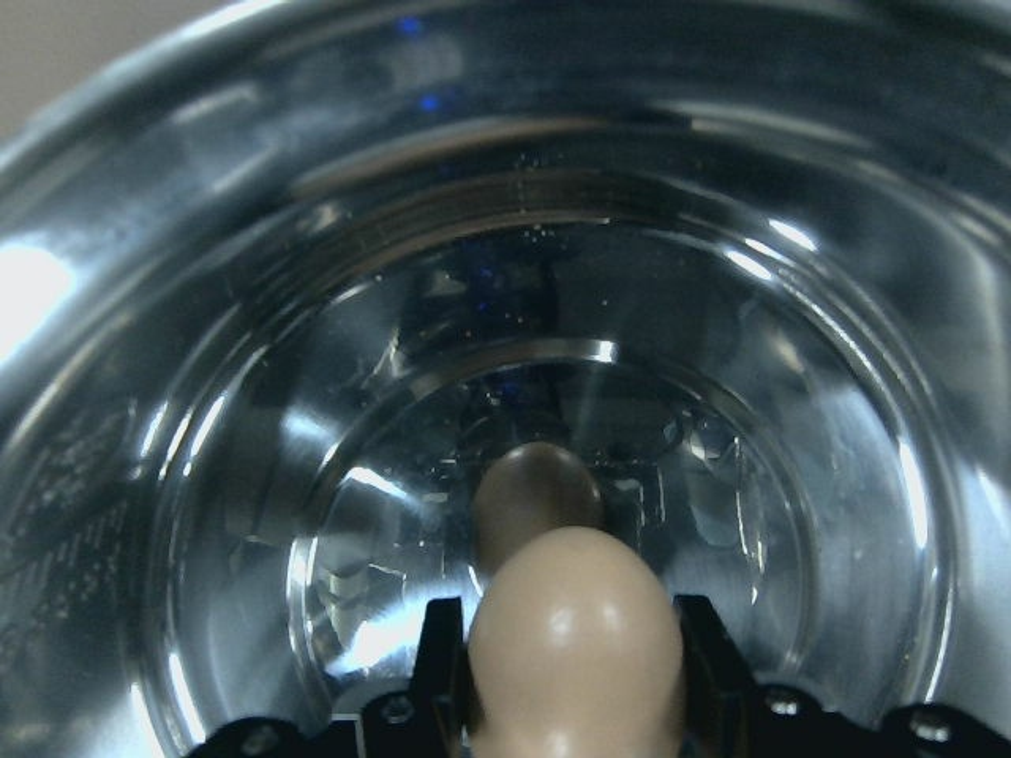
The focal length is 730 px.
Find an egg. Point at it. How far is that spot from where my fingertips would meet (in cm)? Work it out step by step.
Where the fingertips would meet: pixel (566, 643), depth ≈ 16.0 cm
Egg: pixel (574, 646), depth ≈ 12.7 cm
Forward = object depth - fingertip depth = 12.7 - 16.0 = -3.3 cm
Right of the fingertips ≈ -0.1 cm
Down from the fingertips ≈ -1.1 cm
Straight-line distance = √(forward² + right² + down²) = √((-3.3)² + (-0.1)² + (-1.1)²) = 3.5 cm
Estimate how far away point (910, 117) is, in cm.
10.0
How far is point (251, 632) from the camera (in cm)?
17.2
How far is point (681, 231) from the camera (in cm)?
14.5
